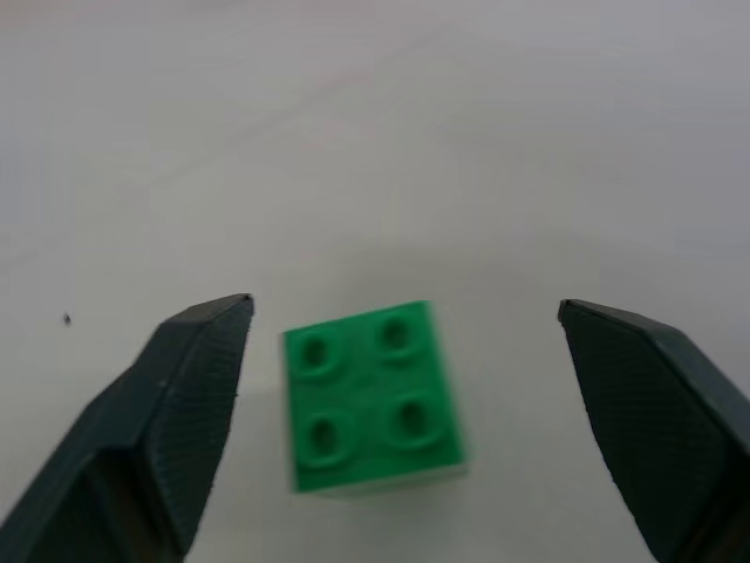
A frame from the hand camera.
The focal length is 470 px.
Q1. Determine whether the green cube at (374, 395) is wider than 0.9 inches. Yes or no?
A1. yes

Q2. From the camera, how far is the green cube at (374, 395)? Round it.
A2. roughly 4 inches

